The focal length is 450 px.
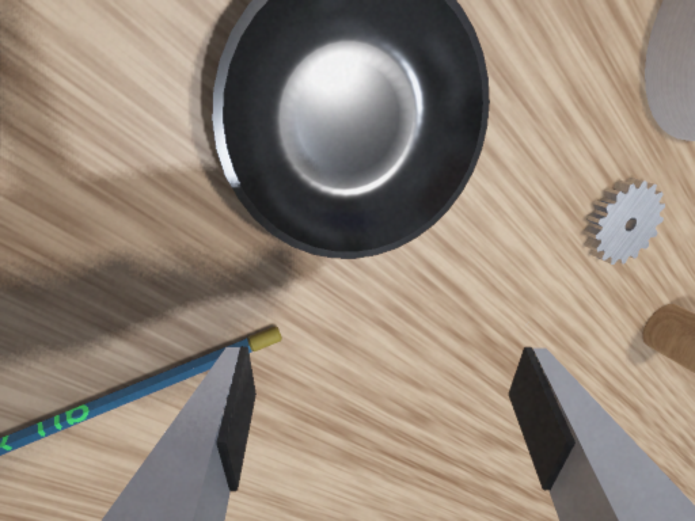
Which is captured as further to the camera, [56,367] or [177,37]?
[56,367]

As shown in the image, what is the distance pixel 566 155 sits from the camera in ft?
0.712

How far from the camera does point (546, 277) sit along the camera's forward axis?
0.243 metres

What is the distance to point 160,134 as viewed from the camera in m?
0.156

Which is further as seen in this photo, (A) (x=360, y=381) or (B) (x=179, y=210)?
(A) (x=360, y=381)

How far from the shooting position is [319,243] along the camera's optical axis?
172 mm

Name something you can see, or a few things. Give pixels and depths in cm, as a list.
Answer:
- pencil (130,394): 18.2 cm
- gear (623,220): 23.4 cm
- bowl (350,118): 17.2 cm

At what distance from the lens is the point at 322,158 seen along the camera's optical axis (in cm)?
17.4

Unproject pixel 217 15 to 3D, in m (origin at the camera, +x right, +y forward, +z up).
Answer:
(-0.043, 0.149, 0.081)

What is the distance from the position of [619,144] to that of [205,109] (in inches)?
7.80

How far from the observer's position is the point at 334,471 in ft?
0.804

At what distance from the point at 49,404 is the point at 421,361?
0.168 meters

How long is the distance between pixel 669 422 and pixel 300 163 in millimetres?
353

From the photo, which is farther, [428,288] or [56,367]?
[428,288]

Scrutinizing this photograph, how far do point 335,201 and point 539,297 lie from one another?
13.6cm

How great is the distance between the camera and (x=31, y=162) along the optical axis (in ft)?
0.482

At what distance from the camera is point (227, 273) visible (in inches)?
7.20

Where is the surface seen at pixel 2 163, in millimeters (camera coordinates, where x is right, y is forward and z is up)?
(-111, 144, 31)
